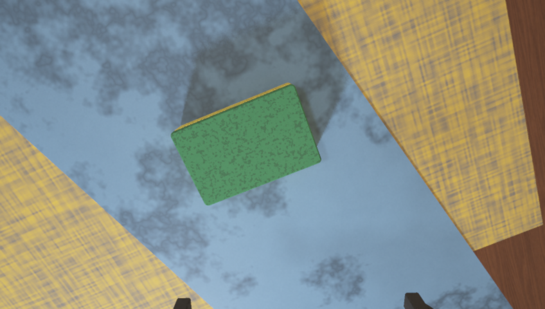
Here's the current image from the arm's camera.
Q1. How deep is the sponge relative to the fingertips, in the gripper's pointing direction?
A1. 0.11 m

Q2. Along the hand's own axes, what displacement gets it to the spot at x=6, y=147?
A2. Left by 0.22 m, then up by 0.04 m, then forward by 0.13 m

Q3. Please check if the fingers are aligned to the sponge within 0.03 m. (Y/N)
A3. N

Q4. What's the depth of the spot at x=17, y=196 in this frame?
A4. 0.25 m

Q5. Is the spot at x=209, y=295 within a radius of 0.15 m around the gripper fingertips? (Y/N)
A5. N

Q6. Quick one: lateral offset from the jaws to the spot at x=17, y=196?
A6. Left by 0.22 m

